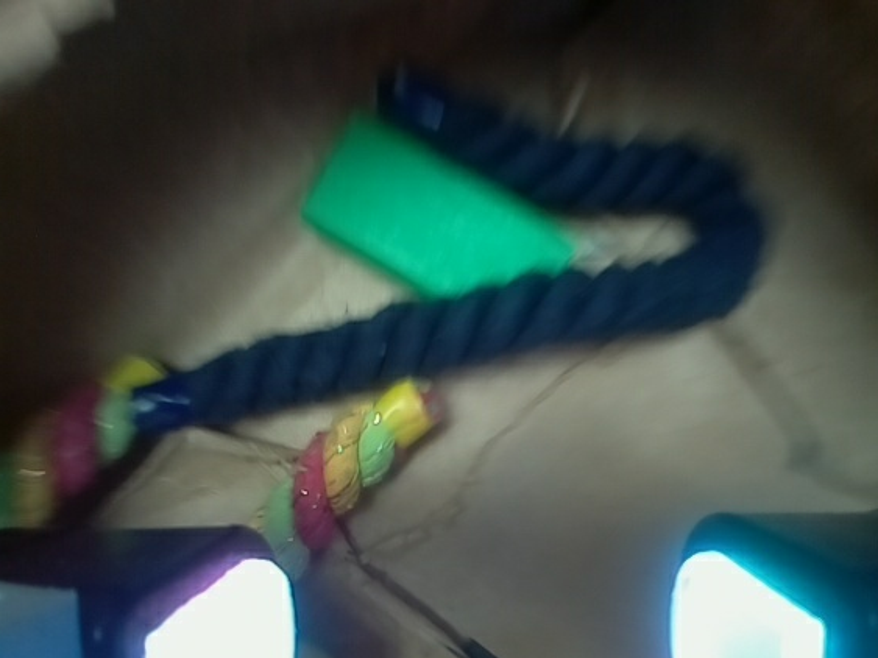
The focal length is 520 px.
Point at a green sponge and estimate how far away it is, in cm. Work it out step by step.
Pixel: (443, 229)
Edge pixels: (408, 282), (470, 172)
Size in pixels = sqrt((470 - 408)^2 + (282 - 172)^2) = 126 px
Real size ≈ 2.9 cm
Distance = focal length * real size / size in pixels = 520 * 2.9 / 126 = 12.0 cm
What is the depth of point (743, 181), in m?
0.120
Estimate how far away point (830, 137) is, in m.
0.127
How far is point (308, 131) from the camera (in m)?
0.119
